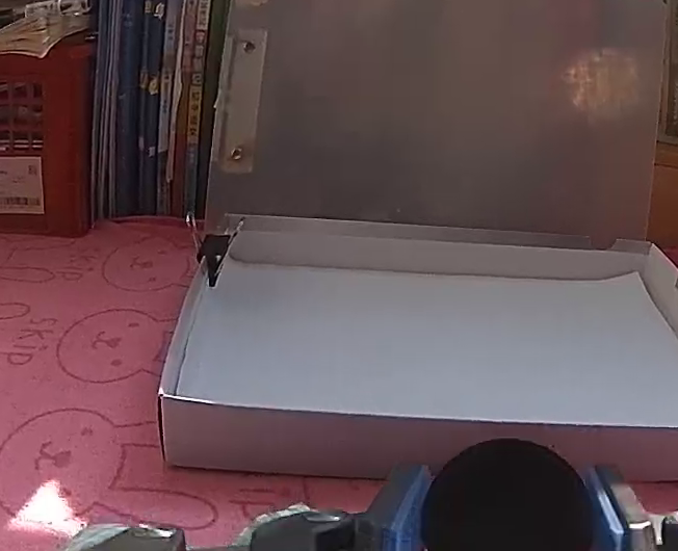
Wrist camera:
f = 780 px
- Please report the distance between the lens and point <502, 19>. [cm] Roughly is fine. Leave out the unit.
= 53
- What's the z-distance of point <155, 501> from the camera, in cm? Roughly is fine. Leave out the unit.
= 30
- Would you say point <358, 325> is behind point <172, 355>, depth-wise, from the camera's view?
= Yes.
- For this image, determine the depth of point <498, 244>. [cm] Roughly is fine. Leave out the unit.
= 52
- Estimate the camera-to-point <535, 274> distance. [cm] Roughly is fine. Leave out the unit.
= 52
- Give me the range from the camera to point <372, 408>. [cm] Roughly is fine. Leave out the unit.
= 38
